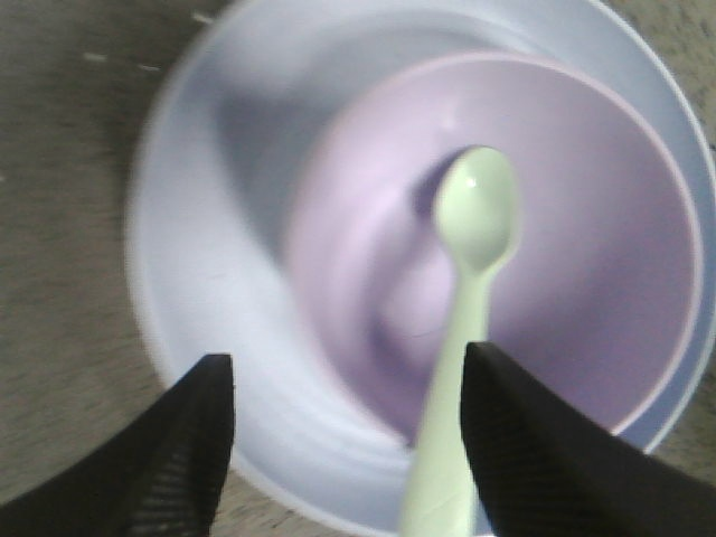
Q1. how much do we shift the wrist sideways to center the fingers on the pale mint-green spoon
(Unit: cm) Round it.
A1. right by 5 cm

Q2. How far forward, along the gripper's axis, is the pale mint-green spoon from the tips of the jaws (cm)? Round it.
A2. 10 cm

